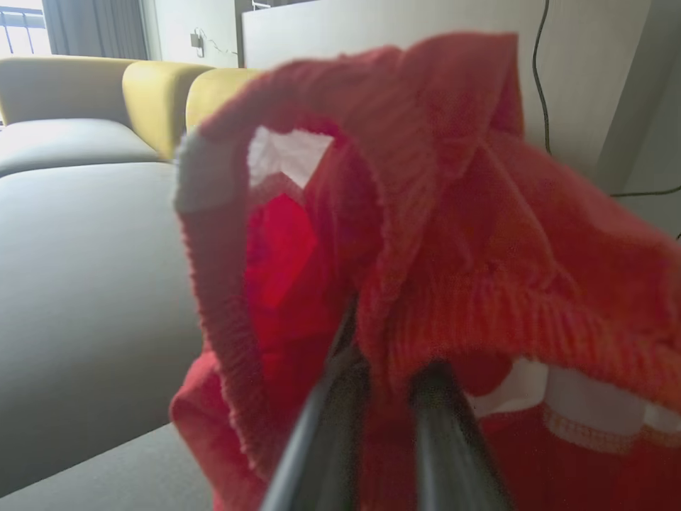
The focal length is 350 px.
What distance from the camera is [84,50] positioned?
8.023 feet

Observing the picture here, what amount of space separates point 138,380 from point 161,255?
0.27 meters

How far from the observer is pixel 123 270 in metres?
0.64

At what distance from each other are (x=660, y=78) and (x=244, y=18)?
1588 mm

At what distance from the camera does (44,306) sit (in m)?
0.55

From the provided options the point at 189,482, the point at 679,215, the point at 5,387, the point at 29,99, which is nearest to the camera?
the point at 189,482

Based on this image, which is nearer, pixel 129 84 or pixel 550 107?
pixel 550 107

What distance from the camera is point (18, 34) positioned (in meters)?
2.31

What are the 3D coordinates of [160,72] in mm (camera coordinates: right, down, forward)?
(-815, -832, 1625)

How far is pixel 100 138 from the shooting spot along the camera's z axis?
4.987ft

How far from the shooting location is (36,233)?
0.78 meters

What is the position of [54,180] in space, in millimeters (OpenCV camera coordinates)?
(-815, -215, 1053)

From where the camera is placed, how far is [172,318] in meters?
0.54

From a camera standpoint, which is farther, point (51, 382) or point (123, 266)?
point (123, 266)

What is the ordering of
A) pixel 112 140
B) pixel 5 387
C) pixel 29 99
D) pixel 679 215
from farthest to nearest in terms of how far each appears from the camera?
pixel 29 99, pixel 112 140, pixel 679 215, pixel 5 387

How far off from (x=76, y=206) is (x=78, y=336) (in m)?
0.53

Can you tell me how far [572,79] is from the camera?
1.869ft

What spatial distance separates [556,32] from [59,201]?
1.18 metres

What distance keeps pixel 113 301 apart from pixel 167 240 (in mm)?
198

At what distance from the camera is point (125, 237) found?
743 mm

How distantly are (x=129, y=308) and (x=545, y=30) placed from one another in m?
0.86

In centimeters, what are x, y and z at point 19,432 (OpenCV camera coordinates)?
(-37.4, 20.7, 43.1)

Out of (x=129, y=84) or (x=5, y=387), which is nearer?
(x=5, y=387)
